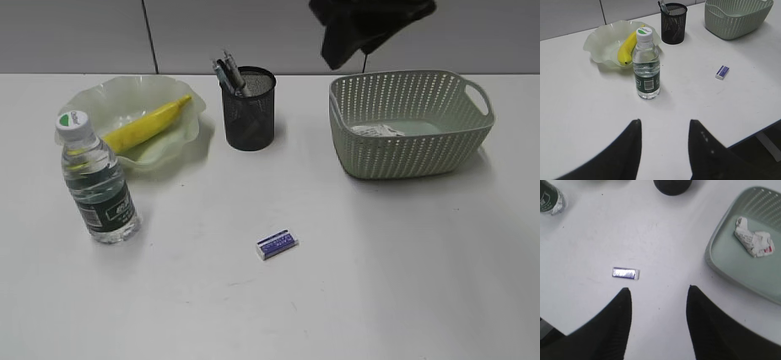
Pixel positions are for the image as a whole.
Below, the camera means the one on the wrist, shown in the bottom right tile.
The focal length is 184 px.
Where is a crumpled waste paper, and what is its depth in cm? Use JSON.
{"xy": [753, 238], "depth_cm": 33.5}
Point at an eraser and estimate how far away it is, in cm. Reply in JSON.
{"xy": [626, 273], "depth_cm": 36.3}
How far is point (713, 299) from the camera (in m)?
0.36
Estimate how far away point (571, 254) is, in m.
0.37
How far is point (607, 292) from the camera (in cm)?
36.4
